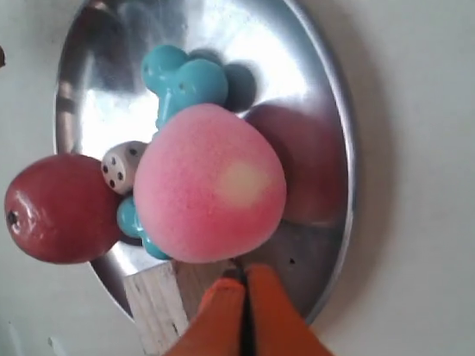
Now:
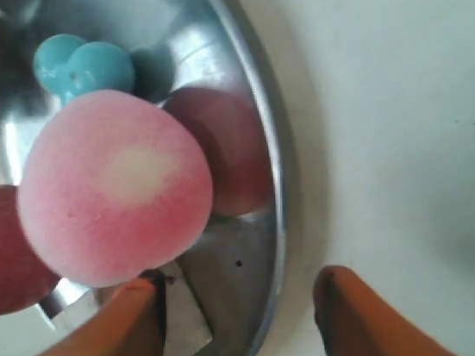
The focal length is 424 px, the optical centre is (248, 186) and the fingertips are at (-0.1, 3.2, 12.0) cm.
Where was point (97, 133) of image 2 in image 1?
[215, 147]
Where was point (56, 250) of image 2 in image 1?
[168, 231]
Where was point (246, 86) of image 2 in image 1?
[327, 113]
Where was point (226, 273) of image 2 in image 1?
[280, 267]
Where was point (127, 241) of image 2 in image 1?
[225, 234]
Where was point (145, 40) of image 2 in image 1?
[238, 58]
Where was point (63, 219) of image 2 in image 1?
[181, 209]
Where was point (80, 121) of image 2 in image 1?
[201, 135]
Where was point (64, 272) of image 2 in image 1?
[168, 249]
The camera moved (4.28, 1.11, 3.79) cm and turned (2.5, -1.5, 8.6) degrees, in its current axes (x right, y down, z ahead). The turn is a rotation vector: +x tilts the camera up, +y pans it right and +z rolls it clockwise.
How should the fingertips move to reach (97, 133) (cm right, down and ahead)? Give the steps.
Match in image 1: (215, 147)
Lens distortion: small
Corrected for the turn = (215, 147) rotated by (-2.5, 1.5, -8.6) degrees = (222, 170)
Parallax in x = 222 - 97 = 125 px
Pixels from centre = 222 - 248 = -26 px
Depth = (focal length * move right - pixels from centre * move ahead) / parallax = (424 * 4.28 - (-26) * 3.79) / 125 = (1814.72 - (-98.54)) / 125 = 1913.26 / 125 = 15.3 cm
Right of the camera = (x - centre x) * depth / focal length = (97 - 248) * 15.3 / 424 = -5.4 cm
Down from the camera = (y - centre y) * depth / focal length = (133 - 186) * 15.3 / 424 = -1.9 cm
From the fingertips = (right, down, depth) - fingertips = (-5.4, -1.9, 15.3) - (-0.1, 3.2, 12.0) = (-5.3, -5.1, 3.3) cm
Between the fingers? no
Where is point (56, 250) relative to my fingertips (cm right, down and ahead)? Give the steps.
Match in image 1: (168, 231)
Lens distortion: small
Corrected for the turn = (168, 231) rotated by (-2.5, 1.5, -8.6) degrees = (188, 260)
Parallax in x = 188 - 56 = 132 px
Pixels from centre = 188 - 248 = -60 px
Depth = (focal length * move right - pixels from centre * move ahead) / parallax = (424 * 4.28 - (-60) * 3.79) / 132 = (1814.72 - (-227.4)) / 132 = 2042.12 / 132 = 15.5 cm
Right of the camera = (x - centre x) * depth / focal length = (56 - 248) * 15.5 / 424 = -7.0 cm
Down from the camera = (y - centre y) * depth / focal length = (250 - 186) * 15.5 / 424 = 2.3 cm
From the fingertips = (right, down, depth) - fingertips = (-7.0, 2.3, 15.5) - (-0.1, 3.2, 12.0) = (-6.9, -0.9, 3.5) cm
Between the fingers? no
